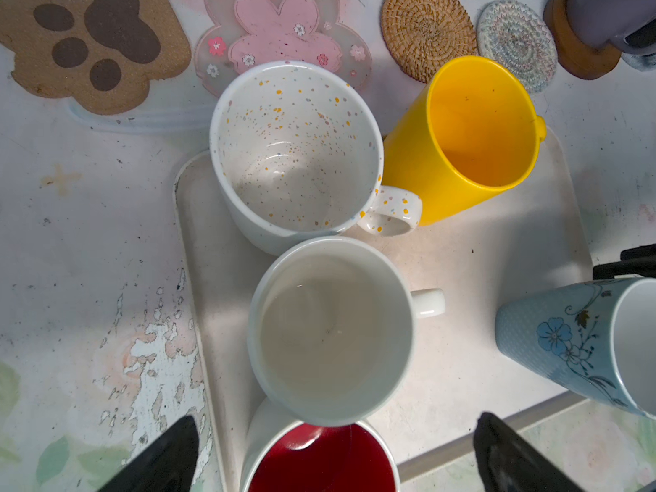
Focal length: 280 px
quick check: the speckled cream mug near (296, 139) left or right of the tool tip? left
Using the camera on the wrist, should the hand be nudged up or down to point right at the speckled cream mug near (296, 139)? up
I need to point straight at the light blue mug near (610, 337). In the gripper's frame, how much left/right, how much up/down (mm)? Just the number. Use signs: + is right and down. (161, 27)
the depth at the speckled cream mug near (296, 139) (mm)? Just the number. 208
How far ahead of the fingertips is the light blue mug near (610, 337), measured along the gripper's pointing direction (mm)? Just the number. 65
